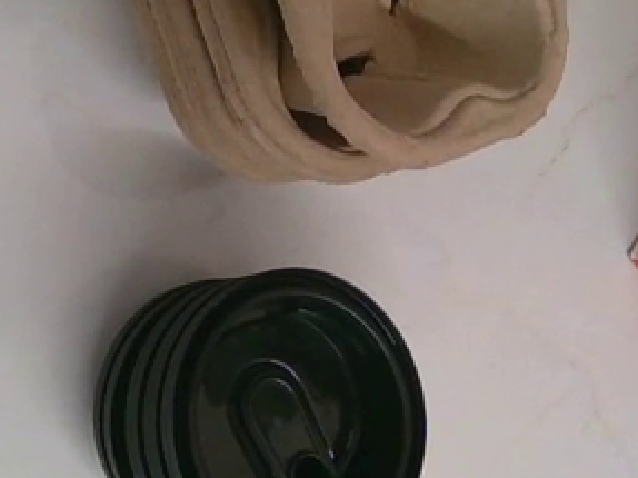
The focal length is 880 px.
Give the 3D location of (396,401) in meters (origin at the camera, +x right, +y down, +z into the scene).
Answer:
(0.024, 0.052, 0.287)

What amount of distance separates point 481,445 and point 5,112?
239 millimetres

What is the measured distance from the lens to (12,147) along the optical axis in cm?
28.5

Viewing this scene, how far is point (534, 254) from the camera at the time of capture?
40.0 cm

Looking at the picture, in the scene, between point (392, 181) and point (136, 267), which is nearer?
point (136, 267)

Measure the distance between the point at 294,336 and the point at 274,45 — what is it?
10.1cm

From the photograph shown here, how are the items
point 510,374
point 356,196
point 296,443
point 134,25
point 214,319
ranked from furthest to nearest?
point 510,374 > point 356,196 > point 134,25 > point 296,443 > point 214,319

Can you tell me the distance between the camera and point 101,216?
0.30 metres

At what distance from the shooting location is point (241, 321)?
10.52 inches

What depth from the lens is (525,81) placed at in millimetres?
254

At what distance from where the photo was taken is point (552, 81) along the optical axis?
0.26 meters

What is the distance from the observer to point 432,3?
0.27 meters

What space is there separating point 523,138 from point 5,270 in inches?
9.05

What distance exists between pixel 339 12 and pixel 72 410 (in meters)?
0.16

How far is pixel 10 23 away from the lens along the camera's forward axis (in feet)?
0.93

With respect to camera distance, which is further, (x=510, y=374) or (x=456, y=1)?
(x=510, y=374)

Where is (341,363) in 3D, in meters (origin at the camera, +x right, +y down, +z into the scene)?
(0.007, 0.042, 0.299)

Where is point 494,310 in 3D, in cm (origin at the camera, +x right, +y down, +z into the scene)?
(7.3, 3.0, 38.9)

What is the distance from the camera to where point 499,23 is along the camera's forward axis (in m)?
0.26

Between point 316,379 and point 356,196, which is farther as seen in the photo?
point 356,196

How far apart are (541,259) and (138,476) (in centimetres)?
21.5

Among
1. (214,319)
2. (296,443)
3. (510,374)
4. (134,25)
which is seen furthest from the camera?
(510,374)

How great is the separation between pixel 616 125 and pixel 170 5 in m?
0.26
